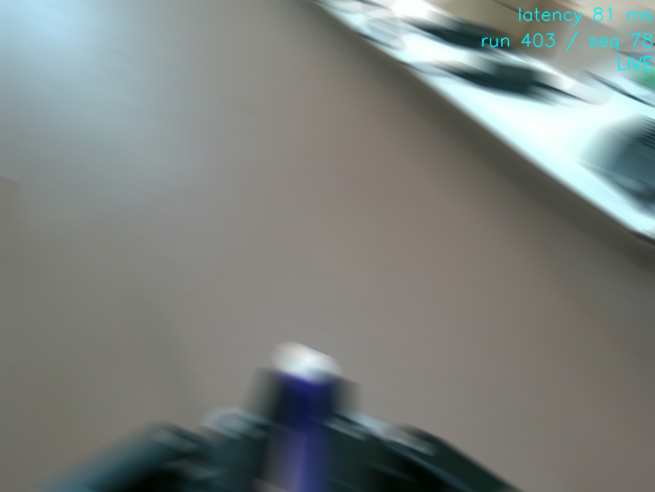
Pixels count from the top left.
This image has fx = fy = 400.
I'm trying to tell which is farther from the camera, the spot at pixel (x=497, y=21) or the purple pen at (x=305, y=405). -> The spot at pixel (x=497, y=21).
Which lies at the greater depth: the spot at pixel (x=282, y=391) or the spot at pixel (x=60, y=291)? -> The spot at pixel (x=60, y=291).
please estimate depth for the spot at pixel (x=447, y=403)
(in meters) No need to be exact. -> ~0.33 m.
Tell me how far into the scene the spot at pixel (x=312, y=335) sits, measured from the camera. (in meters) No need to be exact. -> ~0.36 m.
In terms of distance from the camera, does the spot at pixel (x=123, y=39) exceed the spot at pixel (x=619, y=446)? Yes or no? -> Yes.
